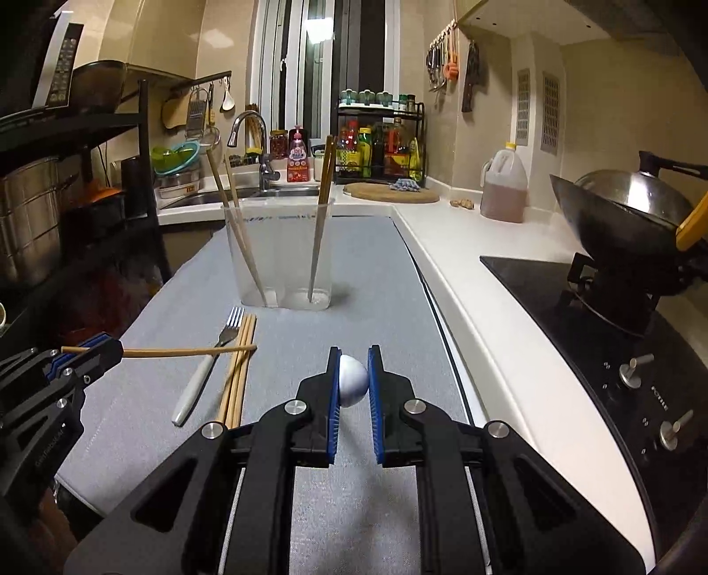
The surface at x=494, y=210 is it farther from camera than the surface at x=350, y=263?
Yes.

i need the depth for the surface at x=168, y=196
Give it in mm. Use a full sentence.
The z-distance from the camera to the surface at x=168, y=196 is 1060 mm.

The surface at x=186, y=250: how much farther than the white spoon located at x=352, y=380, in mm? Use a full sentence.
Compared with the white spoon located at x=352, y=380, the surface at x=186, y=250 is farther from the lens by 721 mm.

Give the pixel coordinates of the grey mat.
x=367, y=283

